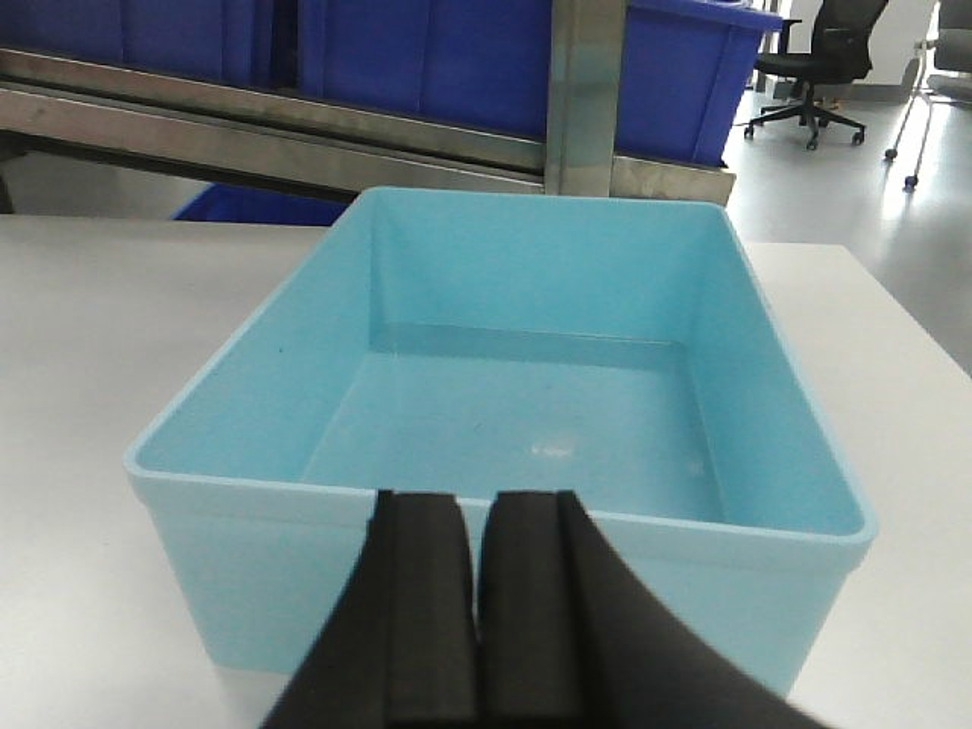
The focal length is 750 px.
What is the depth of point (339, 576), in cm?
25.9
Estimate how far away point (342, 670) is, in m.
0.072
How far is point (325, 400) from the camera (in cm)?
43.3
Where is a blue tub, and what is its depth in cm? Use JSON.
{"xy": [517, 410], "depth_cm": 45.6}
